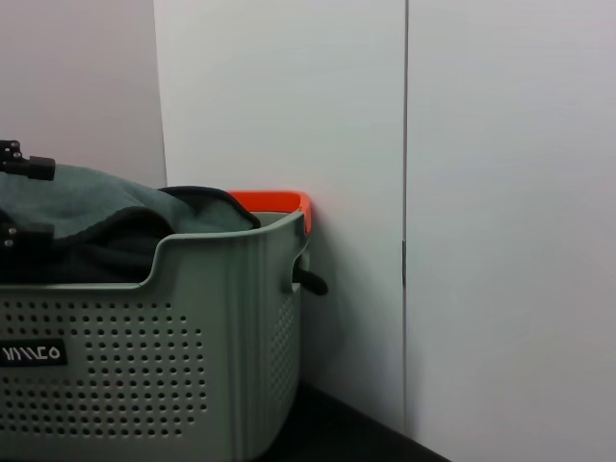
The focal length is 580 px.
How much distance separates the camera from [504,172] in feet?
1.502

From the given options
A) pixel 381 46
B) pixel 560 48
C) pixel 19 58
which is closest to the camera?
pixel 560 48

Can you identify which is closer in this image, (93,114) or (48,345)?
(48,345)

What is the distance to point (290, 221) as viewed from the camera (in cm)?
46.7

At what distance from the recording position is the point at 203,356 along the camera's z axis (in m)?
0.436

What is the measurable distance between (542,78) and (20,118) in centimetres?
57.0

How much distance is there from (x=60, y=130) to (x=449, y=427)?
55.6 cm

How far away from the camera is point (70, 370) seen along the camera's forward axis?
0.445 meters

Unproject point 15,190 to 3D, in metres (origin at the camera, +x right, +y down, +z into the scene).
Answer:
(-0.241, -0.035, 0.475)

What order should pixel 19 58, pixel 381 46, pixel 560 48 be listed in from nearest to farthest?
pixel 560 48 < pixel 381 46 < pixel 19 58

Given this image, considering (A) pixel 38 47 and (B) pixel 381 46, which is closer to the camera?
(B) pixel 381 46

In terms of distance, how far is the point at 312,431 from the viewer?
524 millimetres

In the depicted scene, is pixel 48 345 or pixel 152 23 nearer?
pixel 48 345

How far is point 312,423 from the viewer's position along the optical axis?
53.6cm

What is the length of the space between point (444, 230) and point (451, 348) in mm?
108

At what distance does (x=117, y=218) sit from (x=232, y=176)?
261mm

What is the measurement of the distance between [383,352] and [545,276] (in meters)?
0.197

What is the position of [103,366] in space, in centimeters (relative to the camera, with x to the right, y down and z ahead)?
(-15.9, 10.0, 44.1)

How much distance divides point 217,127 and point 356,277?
0.263 m

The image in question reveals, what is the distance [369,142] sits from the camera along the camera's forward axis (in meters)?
0.553

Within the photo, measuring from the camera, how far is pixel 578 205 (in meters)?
0.420

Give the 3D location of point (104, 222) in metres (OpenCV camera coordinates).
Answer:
(-0.162, -0.008, 0.452)

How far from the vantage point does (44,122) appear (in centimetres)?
70.1
